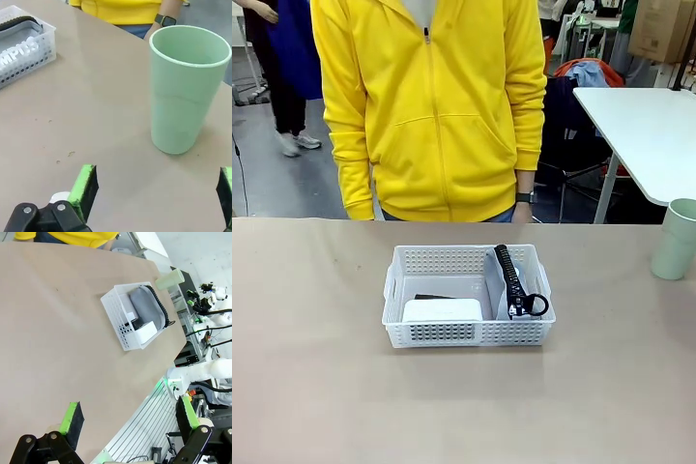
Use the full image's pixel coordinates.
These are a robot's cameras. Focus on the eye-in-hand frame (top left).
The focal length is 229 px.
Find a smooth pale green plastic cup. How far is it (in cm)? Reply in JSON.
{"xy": [189, 89], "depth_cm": 23.0}
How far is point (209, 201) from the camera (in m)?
0.264
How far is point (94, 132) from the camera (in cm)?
33.9
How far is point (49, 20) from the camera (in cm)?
63.9
